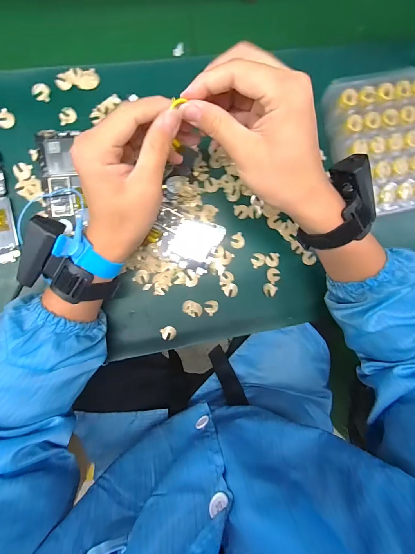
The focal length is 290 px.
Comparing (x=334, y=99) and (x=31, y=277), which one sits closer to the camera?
(x=31, y=277)

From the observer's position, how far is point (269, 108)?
0.701 feet

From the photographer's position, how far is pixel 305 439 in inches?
12.38

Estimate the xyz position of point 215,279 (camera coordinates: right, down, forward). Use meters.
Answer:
(0.010, 0.003, 0.369)

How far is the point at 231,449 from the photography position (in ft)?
0.96

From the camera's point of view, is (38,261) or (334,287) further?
(334,287)

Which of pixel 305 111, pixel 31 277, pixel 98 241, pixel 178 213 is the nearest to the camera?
pixel 305 111

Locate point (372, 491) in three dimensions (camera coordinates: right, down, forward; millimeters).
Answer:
(135, 176, 237)

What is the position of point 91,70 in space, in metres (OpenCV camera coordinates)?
(-0.138, -0.247, 0.345)

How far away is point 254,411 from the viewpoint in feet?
1.20

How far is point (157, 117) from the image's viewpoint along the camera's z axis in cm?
22.8

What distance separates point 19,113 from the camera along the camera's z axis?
33.9cm

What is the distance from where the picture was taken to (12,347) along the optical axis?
263 millimetres

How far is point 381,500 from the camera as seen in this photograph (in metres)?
0.23

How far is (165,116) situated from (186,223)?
144 mm

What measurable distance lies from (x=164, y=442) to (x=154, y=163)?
1.052 feet

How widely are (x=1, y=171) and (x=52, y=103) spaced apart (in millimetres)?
101

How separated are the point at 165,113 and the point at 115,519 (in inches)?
14.15

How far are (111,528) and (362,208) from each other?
0.36 m

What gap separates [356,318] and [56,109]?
0.42 metres

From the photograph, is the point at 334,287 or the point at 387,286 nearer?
the point at 387,286

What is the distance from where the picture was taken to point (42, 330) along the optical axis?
0.28m

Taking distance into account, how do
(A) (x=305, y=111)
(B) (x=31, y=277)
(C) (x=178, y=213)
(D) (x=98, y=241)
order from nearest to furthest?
(A) (x=305, y=111), (D) (x=98, y=241), (B) (x=31, y=277), (C) (x=178, y=213)
